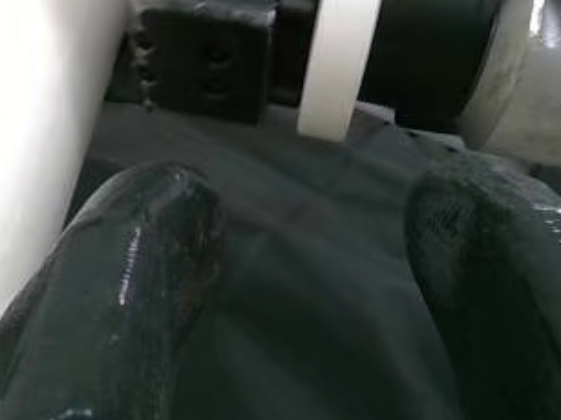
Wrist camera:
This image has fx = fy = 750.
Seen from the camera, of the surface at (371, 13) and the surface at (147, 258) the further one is the surface at (371, 13).
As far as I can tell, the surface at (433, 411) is 28 centimetres from the camera.
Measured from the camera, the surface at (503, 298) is 7 centimetres away.
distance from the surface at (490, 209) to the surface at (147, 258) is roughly 4 centimetres
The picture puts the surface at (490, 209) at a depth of 8 centimetres.
